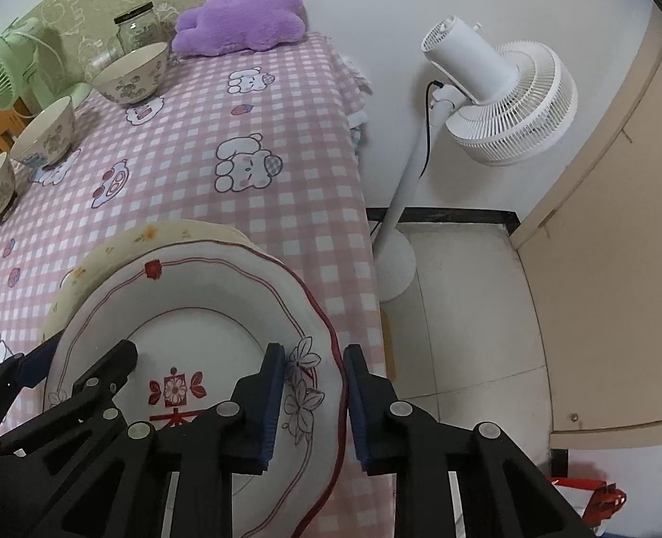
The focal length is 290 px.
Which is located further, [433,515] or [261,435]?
[261,435]

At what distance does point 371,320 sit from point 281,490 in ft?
0.39

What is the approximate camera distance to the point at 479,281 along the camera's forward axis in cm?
100.7

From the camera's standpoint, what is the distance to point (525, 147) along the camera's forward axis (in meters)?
0.34

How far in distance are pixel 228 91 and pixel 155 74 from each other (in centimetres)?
11.2

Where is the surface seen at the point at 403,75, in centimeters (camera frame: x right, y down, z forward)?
(16.6, -42.5, 53.0)

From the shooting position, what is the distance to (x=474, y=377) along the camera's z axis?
2.824 feet

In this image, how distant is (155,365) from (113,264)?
7.5cm

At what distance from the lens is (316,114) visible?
281 millimetres

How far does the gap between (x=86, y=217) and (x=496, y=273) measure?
120.6 centimetres

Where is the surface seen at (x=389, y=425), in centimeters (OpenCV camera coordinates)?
(1.7, 4.4, 7.4)

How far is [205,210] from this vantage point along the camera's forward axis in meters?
0.22

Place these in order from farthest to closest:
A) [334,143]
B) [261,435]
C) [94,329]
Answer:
[334,143], [94,329], [261,435]

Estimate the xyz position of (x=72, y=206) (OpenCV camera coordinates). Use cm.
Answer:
(-28.4, -7.4, 22.5)

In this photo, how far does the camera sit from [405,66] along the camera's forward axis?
0.51 meters

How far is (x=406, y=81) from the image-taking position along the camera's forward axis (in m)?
0.54

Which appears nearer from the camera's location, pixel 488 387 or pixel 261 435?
pixel 261 435

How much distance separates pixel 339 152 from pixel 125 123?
0.29 meters

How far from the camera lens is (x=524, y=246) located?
1.00 metres

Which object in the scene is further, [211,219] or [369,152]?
[369,152]

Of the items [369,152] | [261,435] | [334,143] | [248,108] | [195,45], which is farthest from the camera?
[369,152]

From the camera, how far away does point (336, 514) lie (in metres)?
0.13

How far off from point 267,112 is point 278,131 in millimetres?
41
